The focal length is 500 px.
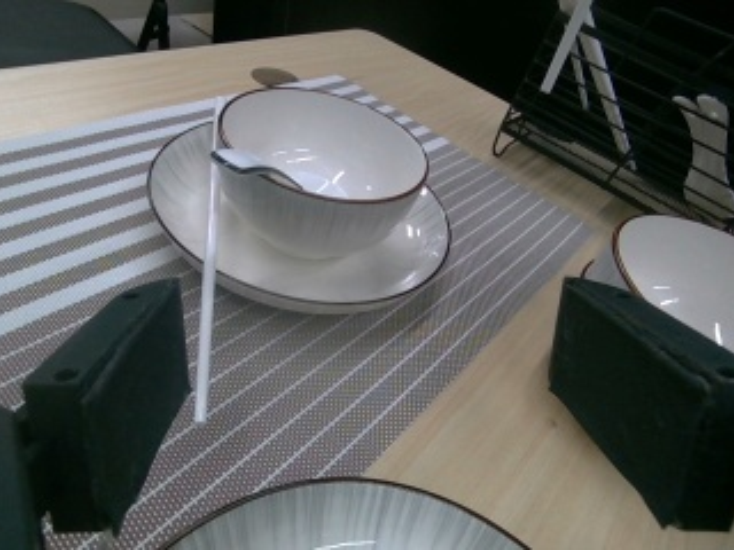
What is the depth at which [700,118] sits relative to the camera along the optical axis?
15.02 inches

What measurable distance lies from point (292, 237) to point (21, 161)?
0.626 feet

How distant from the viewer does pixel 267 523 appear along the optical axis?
154 mm

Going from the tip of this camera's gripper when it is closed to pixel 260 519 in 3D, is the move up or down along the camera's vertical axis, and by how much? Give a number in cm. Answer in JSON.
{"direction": "down", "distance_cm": 7.0}

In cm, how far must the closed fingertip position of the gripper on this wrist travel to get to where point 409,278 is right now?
17.8

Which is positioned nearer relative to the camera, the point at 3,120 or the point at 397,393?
the point at 397,393

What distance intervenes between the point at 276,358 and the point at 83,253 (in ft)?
0.391

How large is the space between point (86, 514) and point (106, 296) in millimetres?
201

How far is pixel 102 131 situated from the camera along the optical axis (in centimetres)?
33.5

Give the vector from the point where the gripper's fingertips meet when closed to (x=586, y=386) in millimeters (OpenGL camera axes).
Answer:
(37, -12, 26)

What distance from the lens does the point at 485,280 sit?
13.35 inches

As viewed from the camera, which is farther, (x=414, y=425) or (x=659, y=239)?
(x=659, y=239)

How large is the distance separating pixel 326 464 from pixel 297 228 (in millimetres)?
107

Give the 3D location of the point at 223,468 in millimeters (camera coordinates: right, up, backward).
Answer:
(-58, -78, -196)

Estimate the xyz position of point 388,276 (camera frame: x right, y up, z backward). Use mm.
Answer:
(12, -1, -294)

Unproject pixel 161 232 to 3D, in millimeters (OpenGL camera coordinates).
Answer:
(-120, 25, -280)

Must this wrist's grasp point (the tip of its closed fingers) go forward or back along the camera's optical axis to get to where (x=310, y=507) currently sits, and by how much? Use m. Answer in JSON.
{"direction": "forward", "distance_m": 0.049}

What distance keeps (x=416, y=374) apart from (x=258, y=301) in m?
0.091

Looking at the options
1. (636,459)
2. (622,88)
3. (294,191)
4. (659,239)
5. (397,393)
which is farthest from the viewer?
(622,88)

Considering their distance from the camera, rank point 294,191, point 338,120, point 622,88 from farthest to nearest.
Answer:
point 622,88, point 338,120, point 294,191

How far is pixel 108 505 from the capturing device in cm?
6.1

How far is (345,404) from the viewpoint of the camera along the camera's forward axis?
23.5 cm

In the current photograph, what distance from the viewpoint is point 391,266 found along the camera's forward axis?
302 mm

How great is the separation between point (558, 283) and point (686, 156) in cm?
20.4

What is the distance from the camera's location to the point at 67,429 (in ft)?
0.189

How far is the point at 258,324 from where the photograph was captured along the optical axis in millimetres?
254

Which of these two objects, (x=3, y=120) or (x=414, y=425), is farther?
(x=3, y=120)
